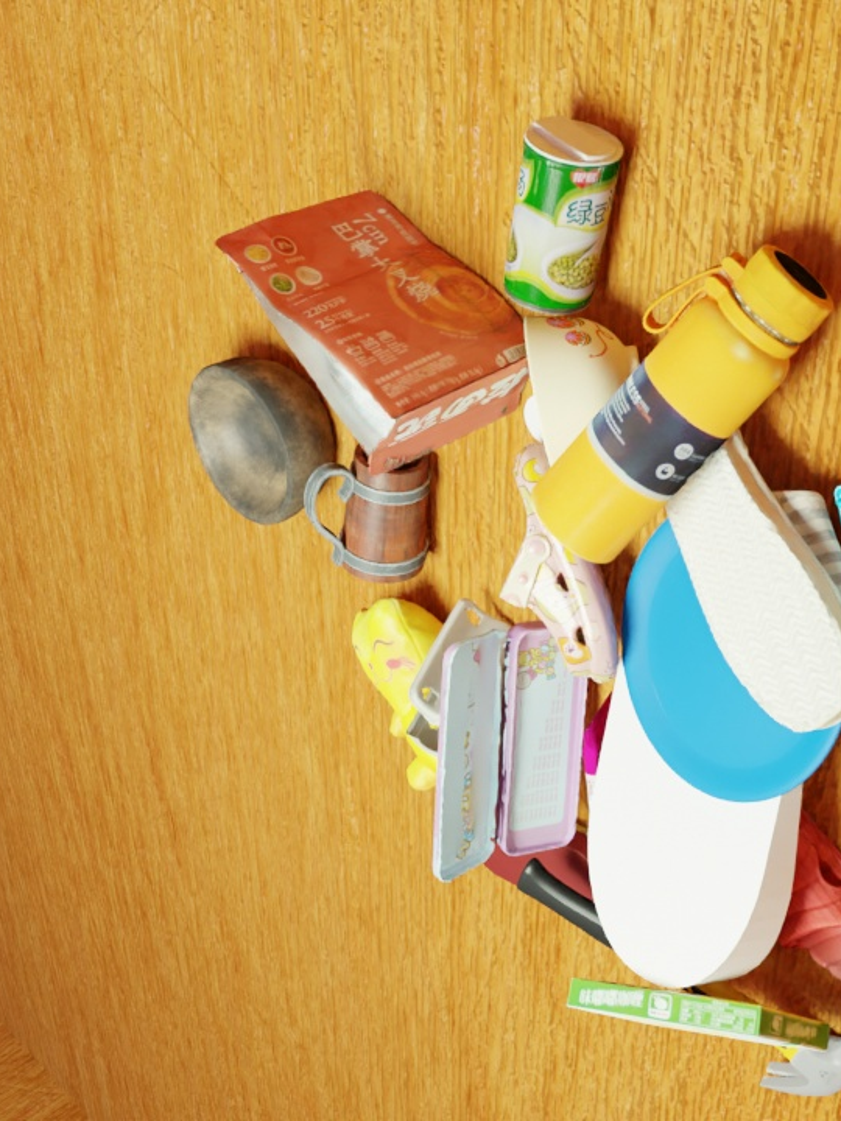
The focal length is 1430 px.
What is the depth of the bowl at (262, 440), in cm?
136.8
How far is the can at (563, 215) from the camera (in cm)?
99.5
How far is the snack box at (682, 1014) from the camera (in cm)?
113.0
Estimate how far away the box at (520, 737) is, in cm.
119.6
